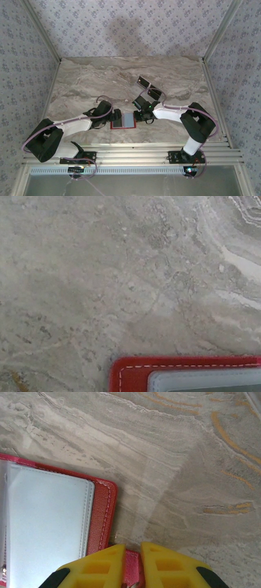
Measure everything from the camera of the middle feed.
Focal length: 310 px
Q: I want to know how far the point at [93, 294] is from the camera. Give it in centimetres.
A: 10.5cm
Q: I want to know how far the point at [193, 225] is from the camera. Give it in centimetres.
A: 11.7cm
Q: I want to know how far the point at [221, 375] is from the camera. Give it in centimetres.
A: 11.2cm
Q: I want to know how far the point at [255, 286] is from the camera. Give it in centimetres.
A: 12.3cm
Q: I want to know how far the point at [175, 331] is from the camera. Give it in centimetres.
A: 11.3cm
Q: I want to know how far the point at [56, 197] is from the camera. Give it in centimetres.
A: 10.3cm
